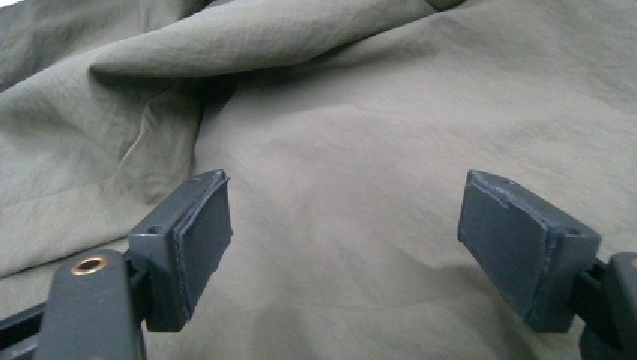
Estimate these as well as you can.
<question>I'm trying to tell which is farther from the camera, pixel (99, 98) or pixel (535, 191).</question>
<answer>pixel (99, 98)</answer>
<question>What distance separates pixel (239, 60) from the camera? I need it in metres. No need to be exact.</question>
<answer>0.18</answer>
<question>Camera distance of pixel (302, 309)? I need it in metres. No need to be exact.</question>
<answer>0.12</answer>
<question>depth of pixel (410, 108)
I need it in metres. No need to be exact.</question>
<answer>0.18</answer>
